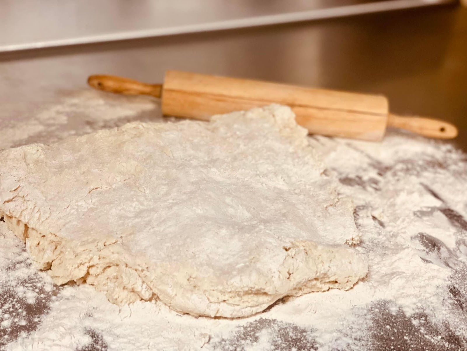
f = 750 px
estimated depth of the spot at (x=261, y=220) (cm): 70
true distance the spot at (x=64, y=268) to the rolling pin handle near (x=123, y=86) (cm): 29
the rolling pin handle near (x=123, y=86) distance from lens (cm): 89
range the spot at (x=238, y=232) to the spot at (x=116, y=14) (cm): 57
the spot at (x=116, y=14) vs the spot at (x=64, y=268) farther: spot at (x=116, y=14)
